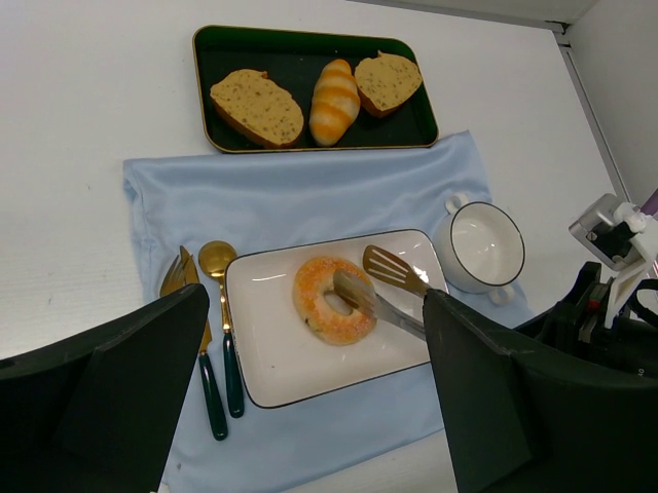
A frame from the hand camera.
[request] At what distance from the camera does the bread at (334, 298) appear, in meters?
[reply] 0.423 meters.
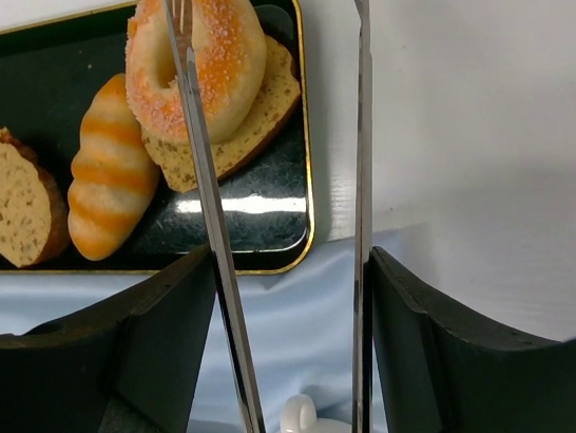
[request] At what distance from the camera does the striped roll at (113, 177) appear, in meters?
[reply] 0.270 meters.
